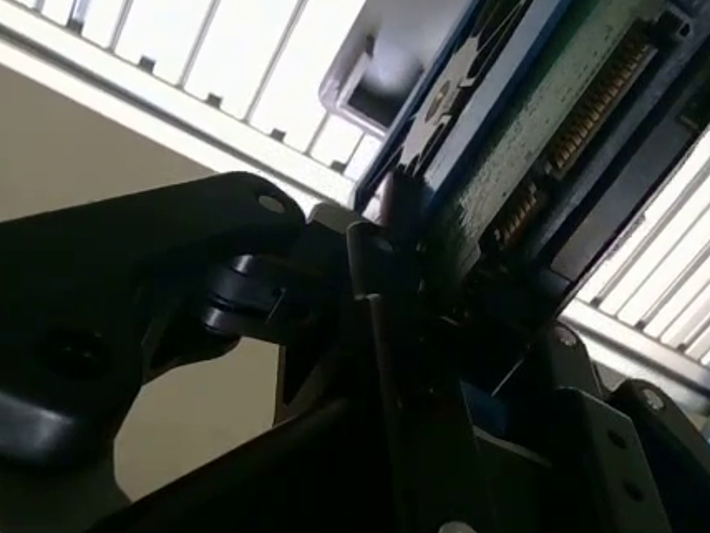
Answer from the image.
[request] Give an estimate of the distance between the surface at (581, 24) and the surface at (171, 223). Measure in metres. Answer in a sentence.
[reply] Taking depth into account, the surface at (581, 24) and the surface at (171, 223) are 0.079 m apart.
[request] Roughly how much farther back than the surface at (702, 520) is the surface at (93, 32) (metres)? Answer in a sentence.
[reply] The surface at (93, 32) sits deeper in the scene than the surface at (702, 520), by 0.283 m.
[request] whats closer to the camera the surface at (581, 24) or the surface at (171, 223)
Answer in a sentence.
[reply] Comparing the surface at (581, 24) and the surface at (171, 223), the smaller distance from the camera belongs to the surface at (171, 223).
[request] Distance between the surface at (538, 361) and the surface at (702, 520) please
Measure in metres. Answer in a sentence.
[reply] The surface at (702, 520) lies at a distance from the surface at (538, 361) of about 0.036 m.
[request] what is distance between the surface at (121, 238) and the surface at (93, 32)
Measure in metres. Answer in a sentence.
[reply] The distance from the surface at (121, 238) to the surface at (93, 32) is 0.330 m.
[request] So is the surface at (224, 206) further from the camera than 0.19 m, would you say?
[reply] no
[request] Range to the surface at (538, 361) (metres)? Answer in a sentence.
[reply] Along the camera's viewing axis, the surface at (538, 361) is 0.113 m out.
